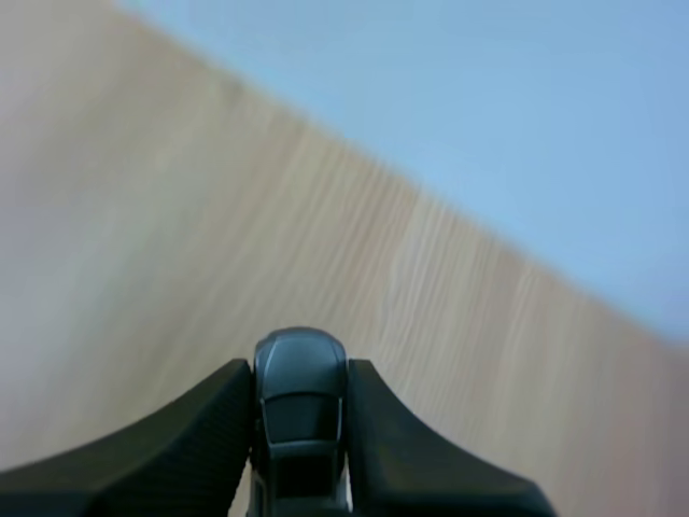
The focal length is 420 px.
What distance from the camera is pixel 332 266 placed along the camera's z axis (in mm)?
248

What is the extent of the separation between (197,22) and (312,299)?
0.166m

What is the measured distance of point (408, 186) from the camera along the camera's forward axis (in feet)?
0.945

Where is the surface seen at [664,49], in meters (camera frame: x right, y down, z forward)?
(0.117, -0.079, 0.153)

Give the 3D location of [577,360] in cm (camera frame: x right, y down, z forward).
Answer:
(16.0, 6.8, 28.7)

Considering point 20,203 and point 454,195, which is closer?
point 20,203

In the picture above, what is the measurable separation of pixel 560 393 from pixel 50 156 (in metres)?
0.332

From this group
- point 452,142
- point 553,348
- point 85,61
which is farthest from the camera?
point 553,348

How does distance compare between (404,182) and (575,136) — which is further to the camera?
(404,182)

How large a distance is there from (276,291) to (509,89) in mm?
153

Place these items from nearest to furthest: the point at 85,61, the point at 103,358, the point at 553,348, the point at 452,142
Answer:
the point at 103,358 → the point at 452,142 → the point at 85,61 → the point at 553,348

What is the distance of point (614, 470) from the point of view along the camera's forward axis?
26.5cm

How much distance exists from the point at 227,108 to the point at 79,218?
11.1 centimetres

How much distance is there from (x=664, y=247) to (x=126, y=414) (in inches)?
11.23

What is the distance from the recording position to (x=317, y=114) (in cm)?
24.1

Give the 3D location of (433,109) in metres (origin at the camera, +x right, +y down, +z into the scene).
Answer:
(0.043, -0.077, 0.209)

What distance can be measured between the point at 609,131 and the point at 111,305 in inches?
9.63

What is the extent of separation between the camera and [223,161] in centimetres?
24.9

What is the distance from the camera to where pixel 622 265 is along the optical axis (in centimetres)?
24.8

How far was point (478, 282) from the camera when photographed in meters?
0.282

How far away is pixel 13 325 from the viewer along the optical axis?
0.184m

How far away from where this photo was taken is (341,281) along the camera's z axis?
0.810ft

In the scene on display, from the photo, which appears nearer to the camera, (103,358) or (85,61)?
(103,358)
